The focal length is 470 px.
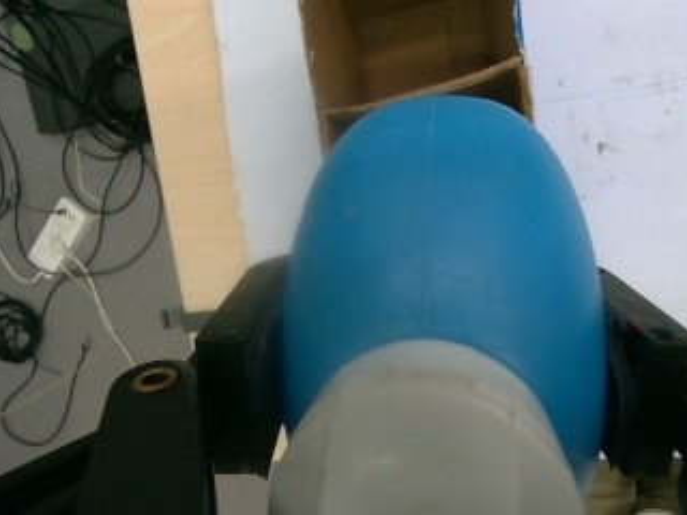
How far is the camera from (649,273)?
13.66 inches

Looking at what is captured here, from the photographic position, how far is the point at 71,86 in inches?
46.33

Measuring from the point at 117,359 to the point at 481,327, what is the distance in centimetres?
142.0

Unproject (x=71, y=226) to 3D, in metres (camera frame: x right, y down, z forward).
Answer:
(-0.711, -0.082, 1.276)

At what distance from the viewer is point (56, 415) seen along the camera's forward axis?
54.80 inches

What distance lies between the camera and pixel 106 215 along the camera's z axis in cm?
125.0

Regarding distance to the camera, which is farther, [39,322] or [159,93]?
[39,322]

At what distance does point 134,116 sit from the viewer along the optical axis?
3.780 ft

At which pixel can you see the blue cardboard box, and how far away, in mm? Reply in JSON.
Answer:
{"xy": [411, 59], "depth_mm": 365}

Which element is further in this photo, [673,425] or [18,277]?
[18,277]

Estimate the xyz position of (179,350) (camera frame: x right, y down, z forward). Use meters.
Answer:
(-0.428, 0.245, 1.255)

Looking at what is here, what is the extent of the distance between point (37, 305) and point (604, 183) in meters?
1.462

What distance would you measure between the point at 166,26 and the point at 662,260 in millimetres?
471

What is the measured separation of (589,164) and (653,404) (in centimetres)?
32.4

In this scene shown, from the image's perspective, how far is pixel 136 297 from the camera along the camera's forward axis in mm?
1266

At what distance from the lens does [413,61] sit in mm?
365

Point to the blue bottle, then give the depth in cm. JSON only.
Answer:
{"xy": [443, 258], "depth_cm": 7.3}

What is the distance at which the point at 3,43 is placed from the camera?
1236mm

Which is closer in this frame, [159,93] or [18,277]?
[159,93]
